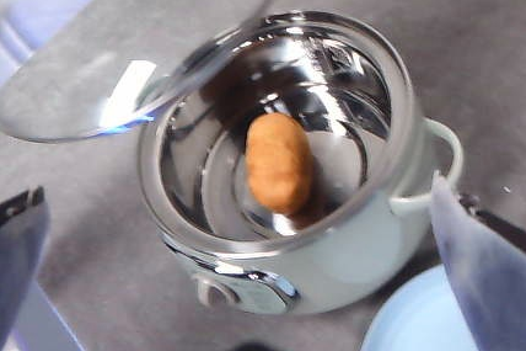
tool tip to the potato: 32.7 centimetres
